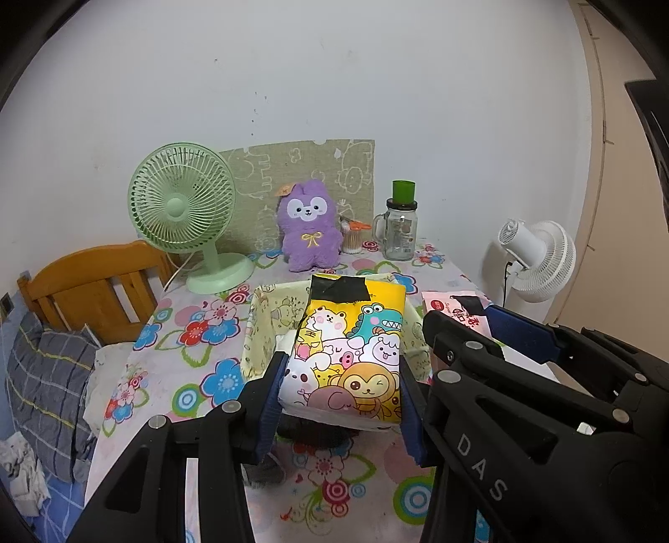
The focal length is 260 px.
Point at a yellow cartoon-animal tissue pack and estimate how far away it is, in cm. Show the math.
Pixel: (342, 370)
Opposite edges: (292, 350), (399, 354)
Apparent span = sqrt((399 - 292)^2 + (354 - 350)^2) = 107 px
Actual span ≈ 4.6 cm
Distance from the camera = focal length * actual span / apparent span = 260 * 4.6 / 107 = 11.2 cm
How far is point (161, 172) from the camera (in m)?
0.33
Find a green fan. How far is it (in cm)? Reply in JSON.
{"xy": [182, 189], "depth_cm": 35.7}
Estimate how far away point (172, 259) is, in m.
0.61
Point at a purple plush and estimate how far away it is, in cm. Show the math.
Pixel: (305, 217)
Opposite edges: (282, 230), (334, 221)
Apparent span = sqrt((334 - 282)^2 + (230 - 221)^2) = 53 px
Actual span ≈ 12.2 cm
Distance from the camera = focal length * actual span / apparent span = 260 * 12.2 / 53 = 59.8 cm
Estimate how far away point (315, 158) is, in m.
0.58
